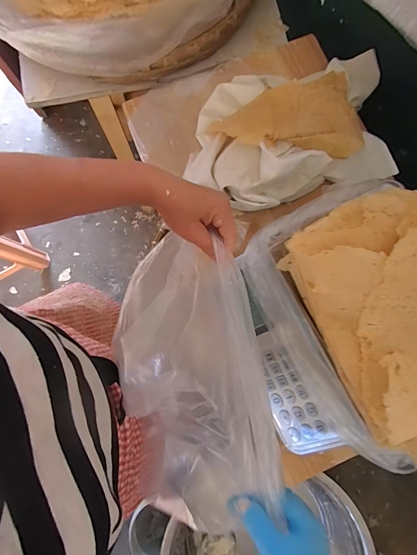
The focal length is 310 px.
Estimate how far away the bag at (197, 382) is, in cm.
37.7
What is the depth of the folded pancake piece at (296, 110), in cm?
56.8
